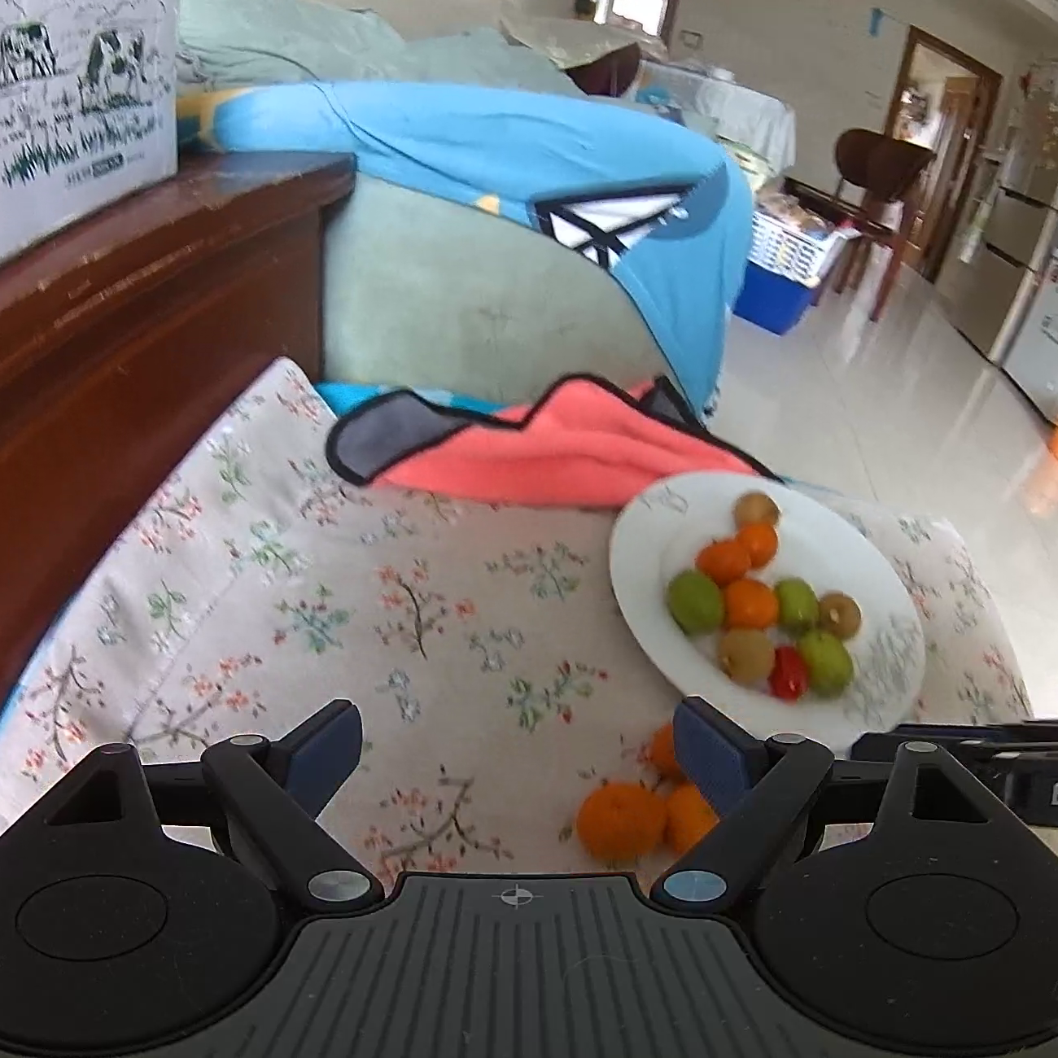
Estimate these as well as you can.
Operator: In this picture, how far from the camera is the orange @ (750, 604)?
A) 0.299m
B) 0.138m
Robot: A)
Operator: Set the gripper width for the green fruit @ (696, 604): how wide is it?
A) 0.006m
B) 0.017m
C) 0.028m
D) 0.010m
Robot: C)
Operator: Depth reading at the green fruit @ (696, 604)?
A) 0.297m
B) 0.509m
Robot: A)
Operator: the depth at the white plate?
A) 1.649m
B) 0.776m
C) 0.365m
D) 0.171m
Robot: C)
